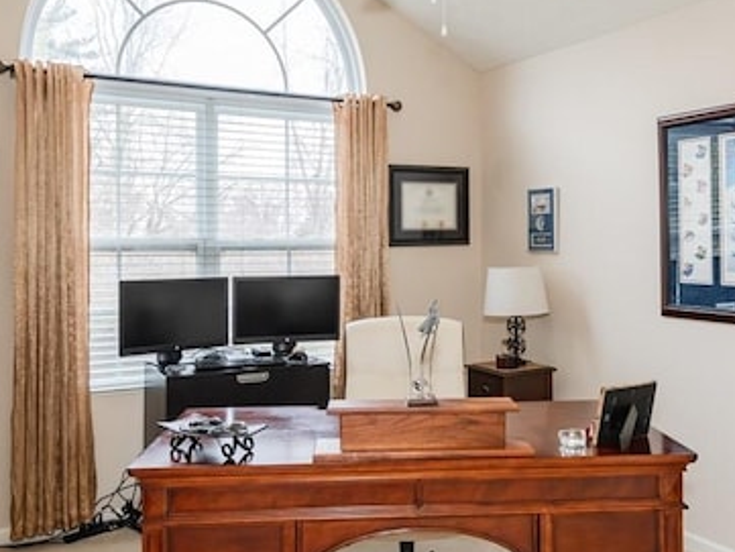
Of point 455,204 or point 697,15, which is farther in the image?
point 455,204

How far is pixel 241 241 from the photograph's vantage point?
4481 mm

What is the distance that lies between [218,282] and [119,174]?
2.52 ft

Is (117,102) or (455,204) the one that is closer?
(117,102)

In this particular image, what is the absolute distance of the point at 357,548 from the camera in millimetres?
3689

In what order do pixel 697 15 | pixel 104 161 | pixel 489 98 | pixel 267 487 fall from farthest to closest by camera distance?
pixel 489 98 > pixel 104 161 > pixel 697 15 > pixel 267 487

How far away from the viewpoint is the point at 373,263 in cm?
460

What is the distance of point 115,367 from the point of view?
4.21 m

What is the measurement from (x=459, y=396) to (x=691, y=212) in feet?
4.43

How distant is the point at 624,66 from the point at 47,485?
3470 mm

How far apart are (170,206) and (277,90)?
899 mm

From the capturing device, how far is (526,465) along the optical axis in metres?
2.17

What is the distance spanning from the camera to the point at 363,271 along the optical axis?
4.57 m

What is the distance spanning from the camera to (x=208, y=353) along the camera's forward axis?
13.9 ft

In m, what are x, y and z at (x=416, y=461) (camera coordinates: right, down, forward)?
(0.14, 0.51, 2.18)

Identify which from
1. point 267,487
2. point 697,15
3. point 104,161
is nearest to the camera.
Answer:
point 267,487

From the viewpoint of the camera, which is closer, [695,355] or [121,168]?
[695,355]

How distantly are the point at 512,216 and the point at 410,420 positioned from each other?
275 cm

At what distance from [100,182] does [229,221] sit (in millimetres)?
687

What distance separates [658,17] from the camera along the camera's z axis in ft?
12.0

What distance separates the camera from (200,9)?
4.44 metres

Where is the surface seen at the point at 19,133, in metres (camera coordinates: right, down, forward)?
(-1.61, -0.66, 3.81)

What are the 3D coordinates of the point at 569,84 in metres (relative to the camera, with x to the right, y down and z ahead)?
(1.11, -1.05, 4.27)
